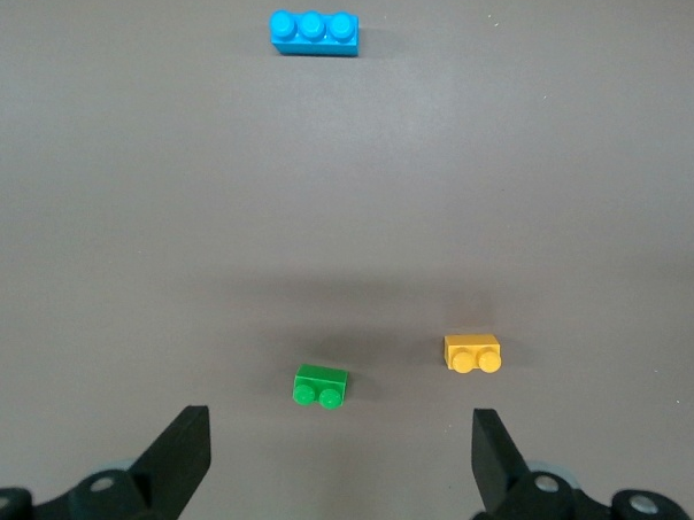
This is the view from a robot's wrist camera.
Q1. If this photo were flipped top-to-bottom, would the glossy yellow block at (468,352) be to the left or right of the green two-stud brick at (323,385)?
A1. right

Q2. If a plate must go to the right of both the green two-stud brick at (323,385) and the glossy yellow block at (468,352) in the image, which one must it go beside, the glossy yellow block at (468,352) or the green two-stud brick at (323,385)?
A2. the glossy yellow block

